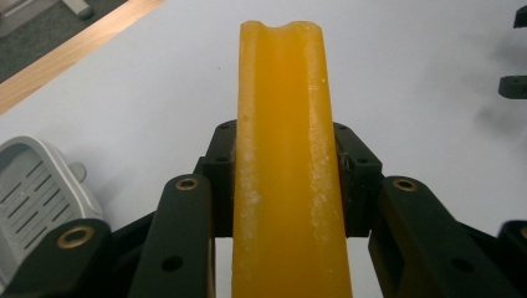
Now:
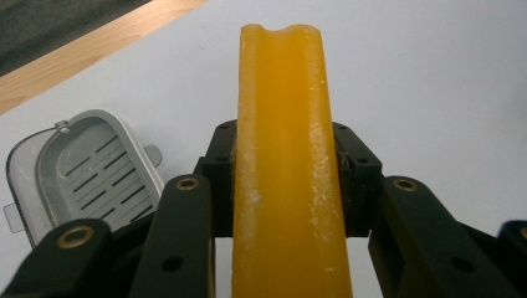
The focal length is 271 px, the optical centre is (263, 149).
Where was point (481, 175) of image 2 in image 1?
[402, 148]
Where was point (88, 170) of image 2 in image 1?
[20, 195]
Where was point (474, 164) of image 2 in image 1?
[395, 139]
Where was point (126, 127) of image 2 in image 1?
[48, 149]
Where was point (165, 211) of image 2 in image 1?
on the gripper
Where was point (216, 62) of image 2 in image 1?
[146, 78]
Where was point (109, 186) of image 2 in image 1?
[41, 207]
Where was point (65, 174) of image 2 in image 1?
[0, 201]
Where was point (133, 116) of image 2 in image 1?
[70, 139]
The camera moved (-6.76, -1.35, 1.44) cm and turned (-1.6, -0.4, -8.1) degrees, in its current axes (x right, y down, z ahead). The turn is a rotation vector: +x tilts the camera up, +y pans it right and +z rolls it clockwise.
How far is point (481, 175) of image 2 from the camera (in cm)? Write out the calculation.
Same point in image 1: (402, 148)
Lens distortion: small
With the camera's turn undone = (402, 148) rotated by (1.6, 0.4, 8.1) degrees = (404, 160)
Parallax in x = 404 - 481 = -77 px
Pixels from centre = 404 - 263 = 141 px
Depth = (focal length · move right - pixels from centre · move ahead) / parallax = (271 · (-6.76) - 141 · 1.44) / (-77) = (-1831.96 - 203.04) / (-77) = -2035 / (-77) = 26.4 cm
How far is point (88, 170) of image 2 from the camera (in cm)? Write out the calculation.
Same point in image 1: (20, 195)
Lens distortion: small
With the camera's turn undone = (20, 195) rotated by (1.6, 0.4, 8.1) degrees = (21, 153)
Parallax in x = 21 - 88 = -67 px
Pixels from centre = 21 - 263 = -242 px
Depth = (focal length · move right - pixels from centre · move ahead) / parallax = (271 · (-6.76) - (-242) · 1.44) / (-67) = (-1831.96 - (-348.48)) / (-67) = -1483.48 / (-67) = 22.1 cm
